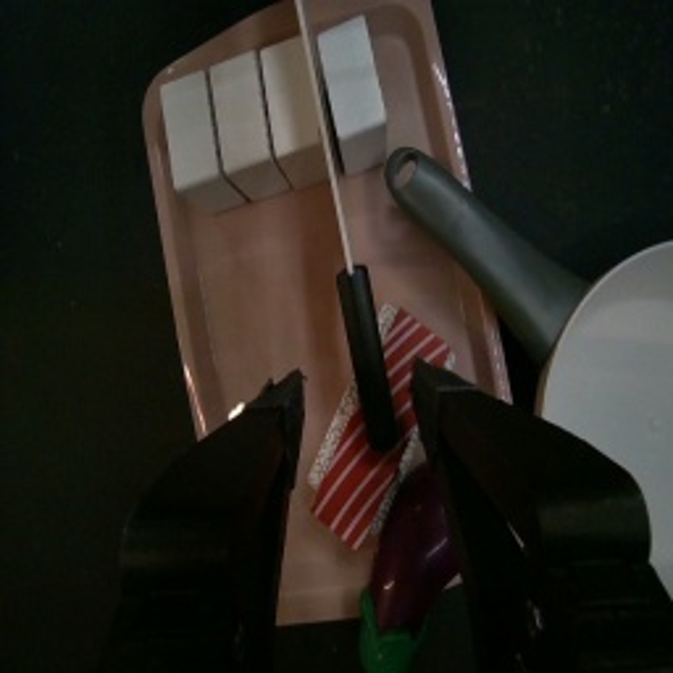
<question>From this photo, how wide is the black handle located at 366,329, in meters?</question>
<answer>0.011</answer>
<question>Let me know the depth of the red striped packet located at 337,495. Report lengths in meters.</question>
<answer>0.171</answer>
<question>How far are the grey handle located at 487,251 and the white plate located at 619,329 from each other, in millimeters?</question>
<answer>64</answer>
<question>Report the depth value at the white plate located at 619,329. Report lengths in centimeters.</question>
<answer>17.5</answer>
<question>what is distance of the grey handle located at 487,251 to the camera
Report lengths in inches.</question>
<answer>6.6</answer>
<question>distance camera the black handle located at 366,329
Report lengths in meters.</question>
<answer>0.151</answer>
